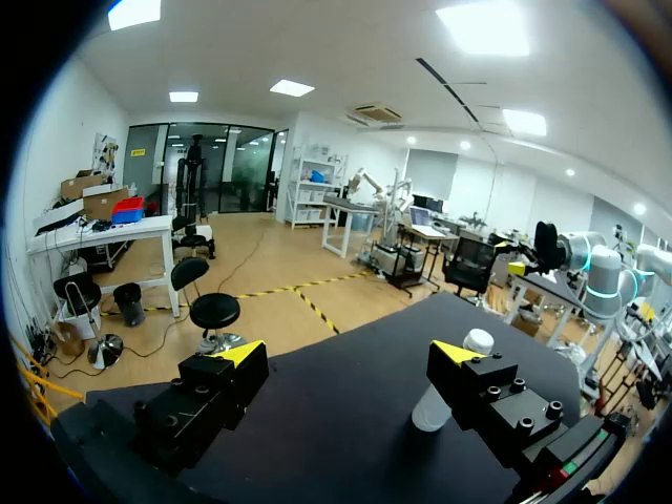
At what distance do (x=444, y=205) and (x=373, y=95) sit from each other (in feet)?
7.97

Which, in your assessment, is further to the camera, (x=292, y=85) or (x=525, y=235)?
(x=525, y=235)

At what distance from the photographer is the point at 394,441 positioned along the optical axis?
260mm

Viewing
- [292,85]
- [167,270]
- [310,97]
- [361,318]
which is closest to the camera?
[167,270]

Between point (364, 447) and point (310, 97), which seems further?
point (310, 97)

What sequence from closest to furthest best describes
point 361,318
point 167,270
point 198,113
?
point 167,270 < point 361,318 < point 198,113

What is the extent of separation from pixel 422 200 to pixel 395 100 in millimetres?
2093

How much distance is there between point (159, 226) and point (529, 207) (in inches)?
178.22

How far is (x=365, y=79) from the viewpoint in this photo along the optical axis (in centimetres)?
181.9

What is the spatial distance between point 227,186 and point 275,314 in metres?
3.93

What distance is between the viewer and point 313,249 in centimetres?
323.7

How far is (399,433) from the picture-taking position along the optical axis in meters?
0.28

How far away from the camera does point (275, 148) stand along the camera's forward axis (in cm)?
450.8

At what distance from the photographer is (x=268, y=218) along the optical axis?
4.62 m

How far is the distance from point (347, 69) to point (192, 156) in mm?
1942

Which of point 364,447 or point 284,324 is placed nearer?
point 364,447

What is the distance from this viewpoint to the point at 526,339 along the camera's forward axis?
1.743 ft

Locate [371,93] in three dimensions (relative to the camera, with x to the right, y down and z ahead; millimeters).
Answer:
(350, -2041, 2193)

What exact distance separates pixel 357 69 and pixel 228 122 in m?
3.46

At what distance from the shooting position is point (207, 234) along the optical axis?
2.39 m

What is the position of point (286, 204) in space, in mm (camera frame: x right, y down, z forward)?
(-1137, -1091, 4279)

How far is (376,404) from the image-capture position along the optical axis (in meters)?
0.33

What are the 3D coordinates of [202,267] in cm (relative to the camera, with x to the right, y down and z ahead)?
(-81.4, 5.0, 110.4)
